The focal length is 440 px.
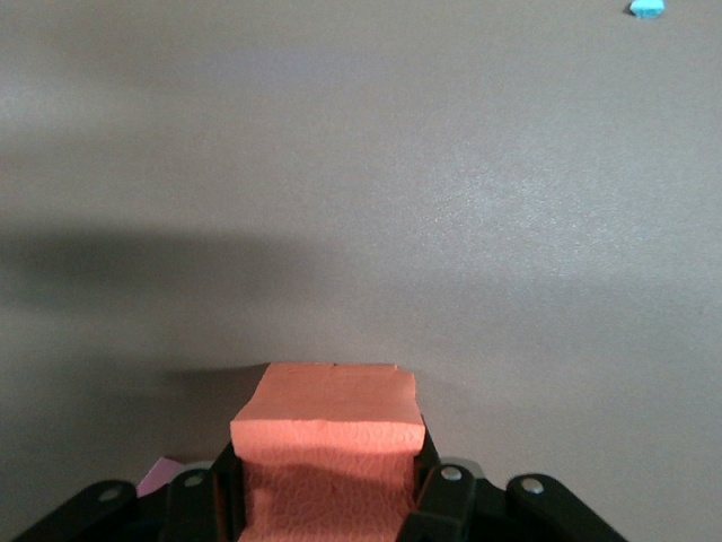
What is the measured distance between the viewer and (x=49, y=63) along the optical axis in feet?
0.558

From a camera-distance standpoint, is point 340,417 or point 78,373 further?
point 78,373

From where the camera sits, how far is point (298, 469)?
0.119 m

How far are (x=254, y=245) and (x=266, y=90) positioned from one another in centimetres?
6.2

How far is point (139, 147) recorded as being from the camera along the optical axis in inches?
6.85

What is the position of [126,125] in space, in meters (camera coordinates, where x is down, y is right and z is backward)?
(-0.059, -0.095, -0.173)

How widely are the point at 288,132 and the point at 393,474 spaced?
13.2 centimetres

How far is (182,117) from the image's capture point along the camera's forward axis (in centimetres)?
17.4

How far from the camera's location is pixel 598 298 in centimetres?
18.8

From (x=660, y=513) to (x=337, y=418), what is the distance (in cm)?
17.5

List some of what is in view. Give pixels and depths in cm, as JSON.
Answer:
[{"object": "orange block", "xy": [329, 435], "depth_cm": 11.8}]

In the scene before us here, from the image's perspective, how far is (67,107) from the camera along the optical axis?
0.172 m

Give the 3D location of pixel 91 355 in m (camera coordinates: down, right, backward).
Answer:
(0.034, -0.113, -0.179)

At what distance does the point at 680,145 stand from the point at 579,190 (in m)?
0.048

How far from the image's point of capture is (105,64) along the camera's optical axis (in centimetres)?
17.1

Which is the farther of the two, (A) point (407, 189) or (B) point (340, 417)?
(A) point (407, 189)

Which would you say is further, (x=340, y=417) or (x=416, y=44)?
(x=416, y=44)

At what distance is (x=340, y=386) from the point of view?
152 millimetres
